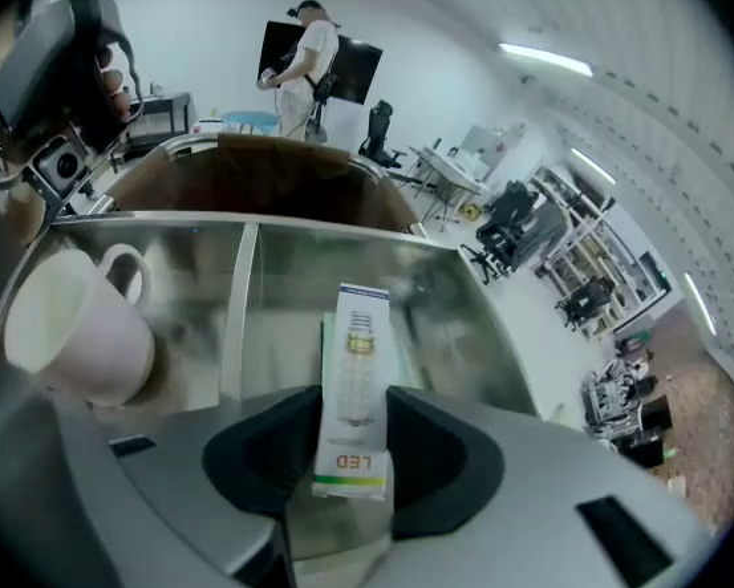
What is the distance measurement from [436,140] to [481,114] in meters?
0.860

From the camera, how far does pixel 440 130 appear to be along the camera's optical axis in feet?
7.674

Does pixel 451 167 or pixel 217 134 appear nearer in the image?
pixel 217 134

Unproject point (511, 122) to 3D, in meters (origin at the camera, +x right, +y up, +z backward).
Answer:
(2.441, 2.781, -2.235)

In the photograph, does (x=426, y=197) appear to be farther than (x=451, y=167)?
Yes

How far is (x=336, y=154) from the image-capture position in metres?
0.345

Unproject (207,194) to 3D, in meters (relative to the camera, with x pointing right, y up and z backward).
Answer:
(-0.319, 0.198, -0.305)

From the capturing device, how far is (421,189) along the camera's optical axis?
9.487 ft

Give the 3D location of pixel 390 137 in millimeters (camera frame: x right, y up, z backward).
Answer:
(354, 2170, -2318)

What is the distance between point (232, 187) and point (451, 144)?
11.429 ft

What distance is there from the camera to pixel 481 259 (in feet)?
7.527

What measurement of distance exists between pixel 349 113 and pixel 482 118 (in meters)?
2.076

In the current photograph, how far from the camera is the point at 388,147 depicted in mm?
2449

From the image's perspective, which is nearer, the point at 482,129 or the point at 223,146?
the point at 223,146

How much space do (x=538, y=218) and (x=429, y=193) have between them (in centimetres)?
170.9

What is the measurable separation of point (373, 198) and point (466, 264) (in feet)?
0.759

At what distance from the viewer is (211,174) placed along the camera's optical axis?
0.285 meters

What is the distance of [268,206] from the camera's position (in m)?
0.392

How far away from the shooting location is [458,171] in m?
2.132

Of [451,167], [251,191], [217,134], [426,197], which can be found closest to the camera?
[217,134]

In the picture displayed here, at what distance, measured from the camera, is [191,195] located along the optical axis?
275 mm

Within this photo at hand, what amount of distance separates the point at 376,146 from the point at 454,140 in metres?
1.483

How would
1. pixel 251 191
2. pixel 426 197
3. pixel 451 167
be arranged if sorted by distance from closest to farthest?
pixel 251 191
pixel 451 167
pixel 426 197
